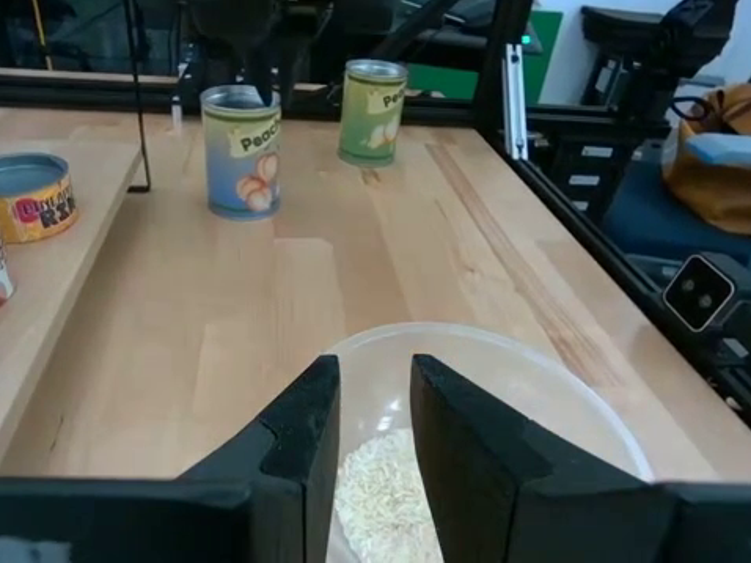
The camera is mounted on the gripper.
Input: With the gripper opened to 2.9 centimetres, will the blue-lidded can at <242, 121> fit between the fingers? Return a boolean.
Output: false
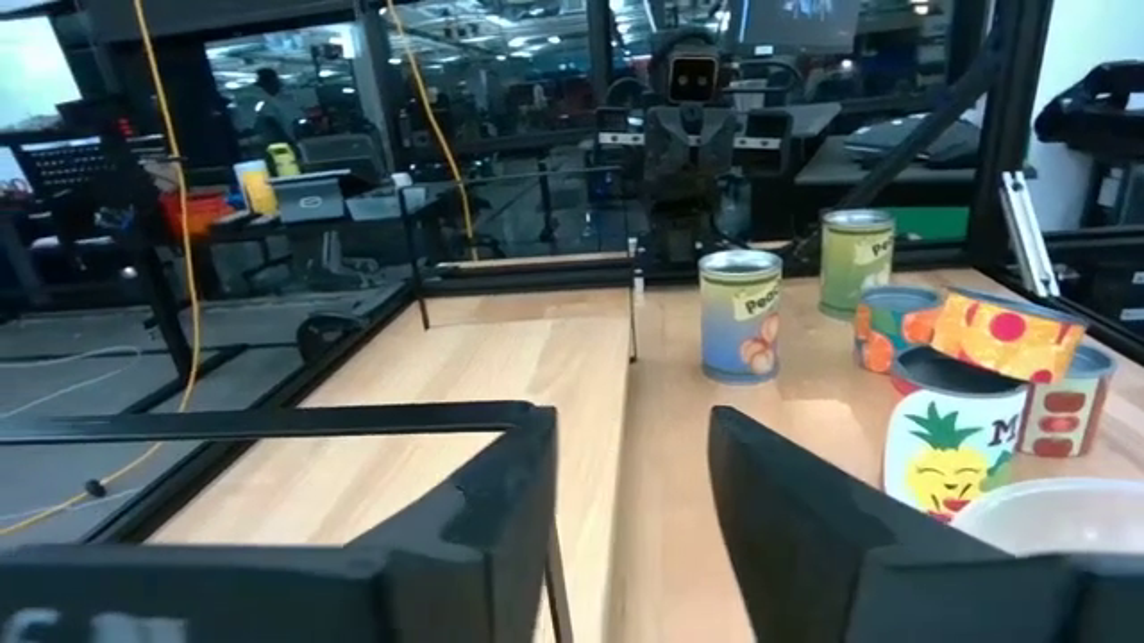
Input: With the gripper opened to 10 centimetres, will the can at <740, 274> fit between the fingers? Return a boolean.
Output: true
